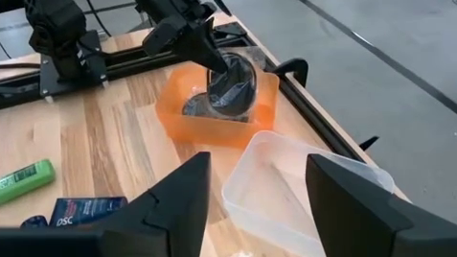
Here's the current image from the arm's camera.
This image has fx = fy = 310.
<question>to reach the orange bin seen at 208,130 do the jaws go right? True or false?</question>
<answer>False.</answer>
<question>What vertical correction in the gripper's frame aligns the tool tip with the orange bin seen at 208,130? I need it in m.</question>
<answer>0.143 m down.</answer>
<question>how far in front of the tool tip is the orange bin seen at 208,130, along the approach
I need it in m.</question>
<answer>0.352 m.</answer>
